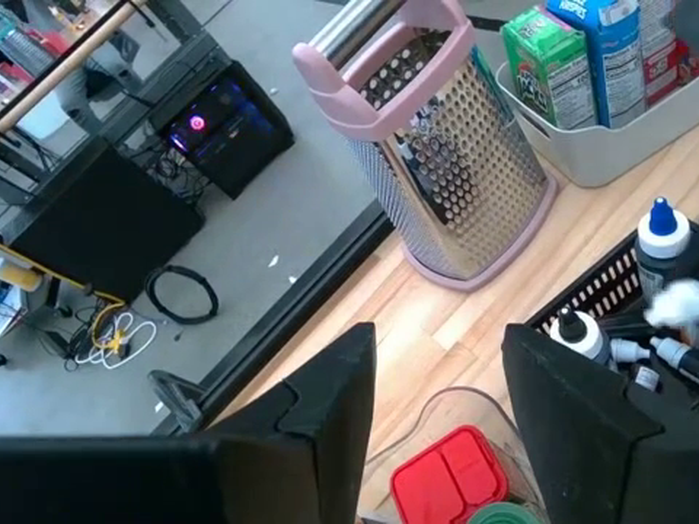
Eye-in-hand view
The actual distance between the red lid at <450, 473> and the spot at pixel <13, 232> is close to 2.34 metres.
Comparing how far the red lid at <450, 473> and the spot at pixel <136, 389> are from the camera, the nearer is the red lid at <450, 473>.
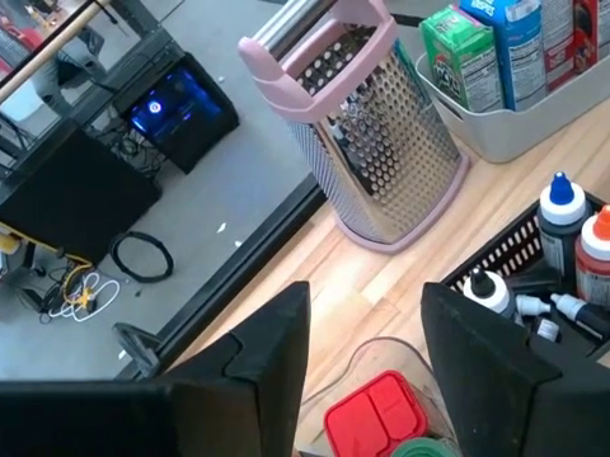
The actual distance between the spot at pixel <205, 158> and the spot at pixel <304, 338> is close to 2.48 metres.
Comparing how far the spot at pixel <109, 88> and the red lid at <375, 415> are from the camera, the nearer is the red lid at <375, 415>.
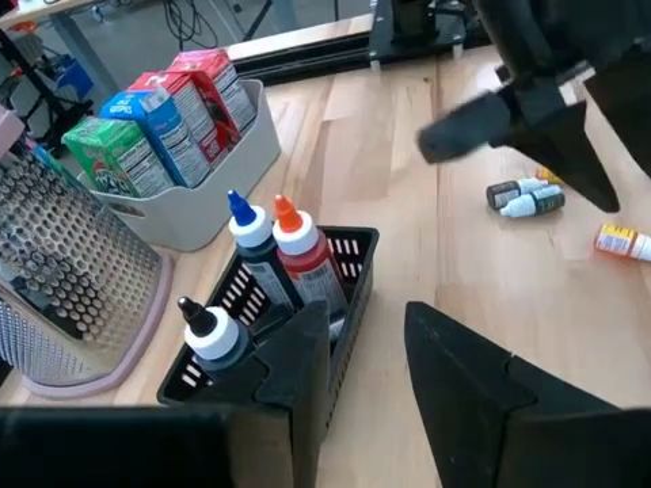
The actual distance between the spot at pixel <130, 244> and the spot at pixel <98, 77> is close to 2.81 metres.
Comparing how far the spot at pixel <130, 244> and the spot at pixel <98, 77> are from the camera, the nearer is the spot at pixel <130, 244>.
